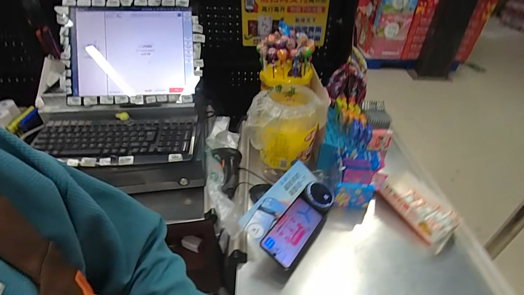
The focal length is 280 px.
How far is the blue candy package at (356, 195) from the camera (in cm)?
69.2
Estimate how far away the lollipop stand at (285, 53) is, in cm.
73.8
